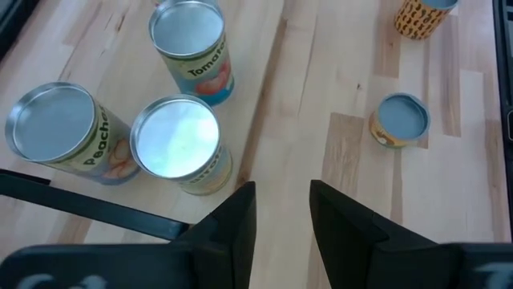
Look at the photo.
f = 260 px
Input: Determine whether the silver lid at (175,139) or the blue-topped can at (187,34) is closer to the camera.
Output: the silver lid
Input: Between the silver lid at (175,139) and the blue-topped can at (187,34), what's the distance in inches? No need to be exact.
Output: 4 inches
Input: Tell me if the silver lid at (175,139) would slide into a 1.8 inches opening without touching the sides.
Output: no
